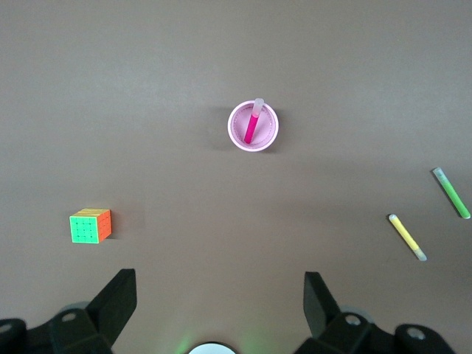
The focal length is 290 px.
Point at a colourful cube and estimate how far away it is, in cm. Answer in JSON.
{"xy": [89, 226], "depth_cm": 60.4}
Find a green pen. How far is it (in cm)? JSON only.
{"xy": [450, 192], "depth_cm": 60.1}
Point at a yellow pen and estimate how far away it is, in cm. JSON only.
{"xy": [406, 237], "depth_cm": 62.4}
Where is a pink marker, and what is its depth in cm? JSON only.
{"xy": [251, 126], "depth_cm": 54.2}
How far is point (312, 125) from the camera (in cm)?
59.5
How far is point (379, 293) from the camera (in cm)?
66.3
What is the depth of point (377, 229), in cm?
63.3
